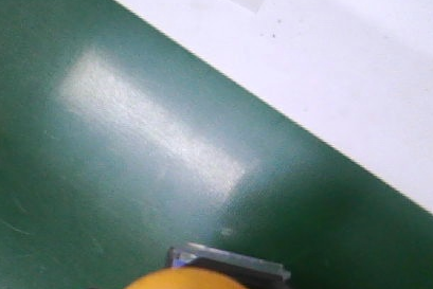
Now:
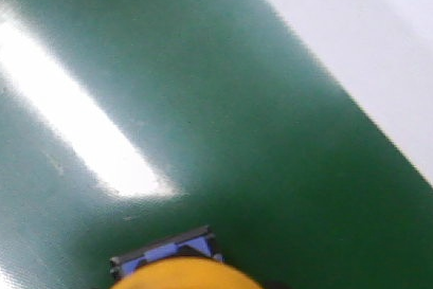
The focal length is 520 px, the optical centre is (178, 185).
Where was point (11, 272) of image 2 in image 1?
out of view
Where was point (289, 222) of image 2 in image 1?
out of view
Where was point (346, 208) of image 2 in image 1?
out of view
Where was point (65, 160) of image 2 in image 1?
out of view
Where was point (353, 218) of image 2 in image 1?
out of view
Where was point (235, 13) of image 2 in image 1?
[343, 188]
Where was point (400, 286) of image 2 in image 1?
out of view
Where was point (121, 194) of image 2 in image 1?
out of view
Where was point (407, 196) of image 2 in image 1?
out of view
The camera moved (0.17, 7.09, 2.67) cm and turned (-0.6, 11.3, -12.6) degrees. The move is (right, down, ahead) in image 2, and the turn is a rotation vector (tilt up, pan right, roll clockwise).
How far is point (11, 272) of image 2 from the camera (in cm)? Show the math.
In image 1: out of view, so can't triangulate
Depth by eye ≈ 18.4 cm
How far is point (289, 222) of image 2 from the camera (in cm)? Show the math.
In image 1: out of view, so can't triangulate
Depth by eye ≈ 18.8 cm
